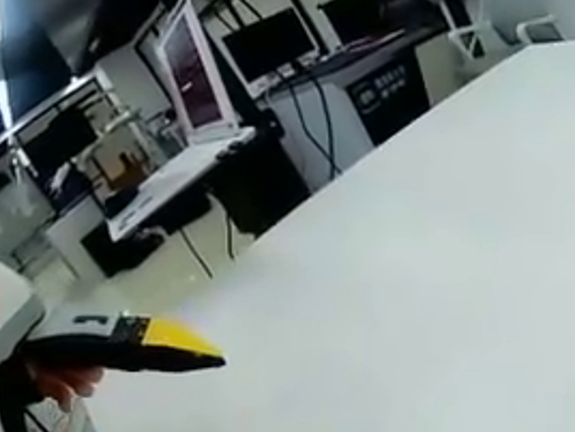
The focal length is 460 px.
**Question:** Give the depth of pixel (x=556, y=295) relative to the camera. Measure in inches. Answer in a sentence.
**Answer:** Pixel (x=556, y=295) lies at roughly 10.5 in from the camera.

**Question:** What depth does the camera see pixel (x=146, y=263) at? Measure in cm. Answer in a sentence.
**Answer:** In camera coordinates, pixel (x=146, y=263) has a depth of 347.2 cm.

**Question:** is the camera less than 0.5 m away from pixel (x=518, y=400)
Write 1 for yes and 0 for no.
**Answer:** 1

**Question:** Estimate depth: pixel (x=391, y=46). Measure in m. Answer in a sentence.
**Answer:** Seen from the camera, pixel (x=391, y=46) lies at a depth of 2.133 m.

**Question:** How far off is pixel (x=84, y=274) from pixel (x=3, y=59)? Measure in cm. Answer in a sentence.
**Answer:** The distance separating pixel (x=3, y=59) and pixel (x=84, y=274) is roughly 222.2 cm.

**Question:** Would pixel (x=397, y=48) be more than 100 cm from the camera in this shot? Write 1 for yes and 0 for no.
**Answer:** 1

